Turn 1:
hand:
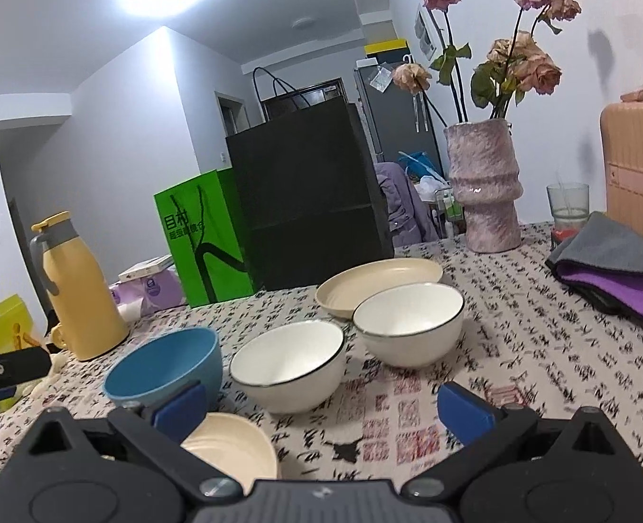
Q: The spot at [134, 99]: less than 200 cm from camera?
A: No
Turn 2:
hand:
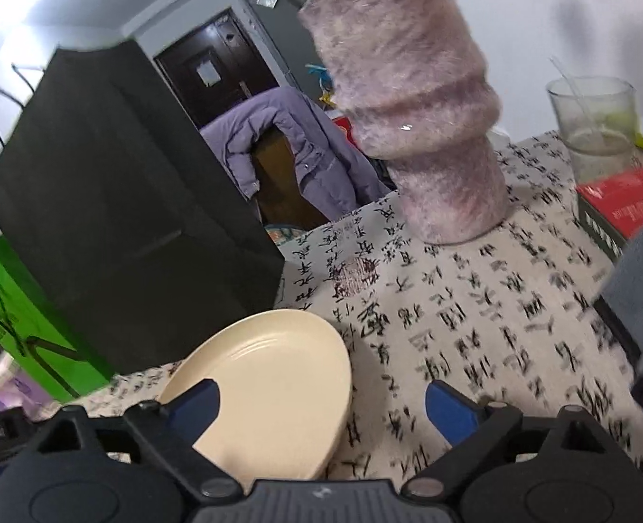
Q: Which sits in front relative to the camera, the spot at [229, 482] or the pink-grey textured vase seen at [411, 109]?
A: The spot at [229, 482]
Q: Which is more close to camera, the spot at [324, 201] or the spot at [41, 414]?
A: The spot at [41, 414]
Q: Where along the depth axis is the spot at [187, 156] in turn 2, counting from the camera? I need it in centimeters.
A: About 31.6 cm
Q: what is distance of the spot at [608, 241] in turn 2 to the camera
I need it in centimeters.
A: About 20.3 cm
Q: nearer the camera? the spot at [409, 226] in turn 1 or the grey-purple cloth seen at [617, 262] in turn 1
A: The grey-purple cloth seen at [617, 262] in turn 1
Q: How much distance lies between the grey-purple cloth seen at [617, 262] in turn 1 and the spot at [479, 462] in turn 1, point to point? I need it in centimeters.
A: About 40.7 cm
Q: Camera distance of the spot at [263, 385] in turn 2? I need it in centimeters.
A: About 28.3 cm
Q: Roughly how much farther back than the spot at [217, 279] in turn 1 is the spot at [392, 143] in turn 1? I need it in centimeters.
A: About 230.2 cm
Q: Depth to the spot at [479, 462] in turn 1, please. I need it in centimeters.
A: About 5.7 cm
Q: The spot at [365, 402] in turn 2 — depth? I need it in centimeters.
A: About 22.6 cm
